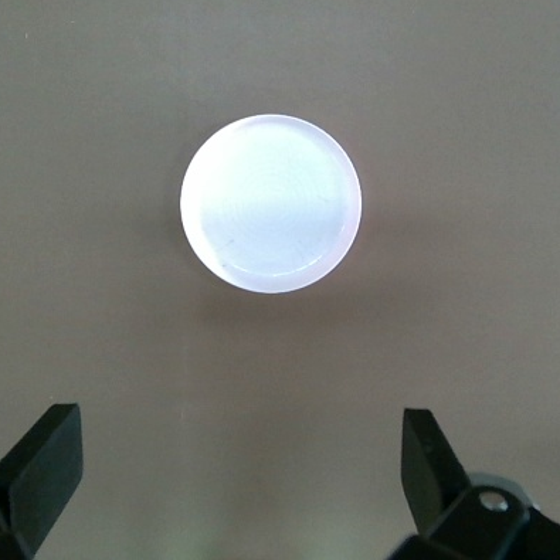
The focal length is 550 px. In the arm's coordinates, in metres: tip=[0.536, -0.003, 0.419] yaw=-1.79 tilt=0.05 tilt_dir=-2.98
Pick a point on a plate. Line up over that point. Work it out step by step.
Plate: at (271, 192)
Going straight down, the gripper lands at: (261, 215)
Offset right in the picture ≈ 0.011 m
Offset up in the picture ≈ 0.024 m
Picture right, in the arm's axes = (cos(yaw), sin(yaw)) = (cos(-1.79), sin(-1.79)) = (-0.217, -0.976)
Picture up, in the arm's axes = (-sin(yaw), cos(yaw)) = (0.976, -0.217)
Move = offset right × picture right + offset up × picture up = 0.011 × (-0.217, -0.976) + 0.024 × (0.976, -0.217) = (0.021, -0.016) m
New position = tip + move = (0.536, -0.003) + (0.021, -0.016) = (0.557, -0.019) m
Length of the move = √(0.021² + (-0.016)²) = 0.026 m
Lined up before the move (within 0.02 m)? 0.026 ≥ 0.02, so no
